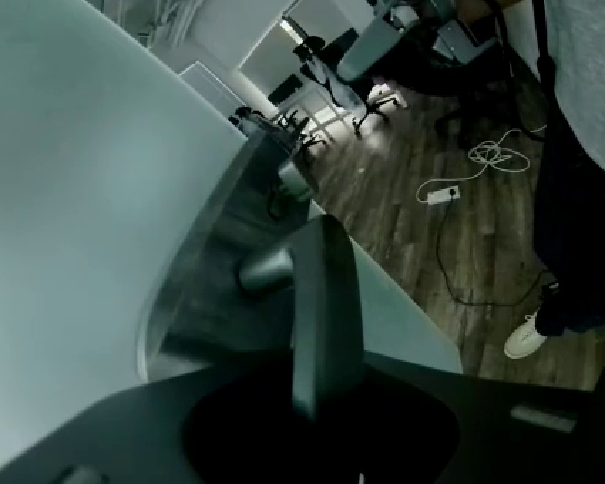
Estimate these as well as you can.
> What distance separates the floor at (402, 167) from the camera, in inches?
Roughly 59.7 in.
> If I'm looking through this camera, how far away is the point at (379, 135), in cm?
Roughly 198.9 cm.
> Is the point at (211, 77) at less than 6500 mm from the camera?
Yes.
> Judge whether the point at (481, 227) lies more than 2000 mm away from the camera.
No.
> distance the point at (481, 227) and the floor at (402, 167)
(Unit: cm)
That's roughly 82.3 cm.
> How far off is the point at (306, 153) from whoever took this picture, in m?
Close to 3.083 m.
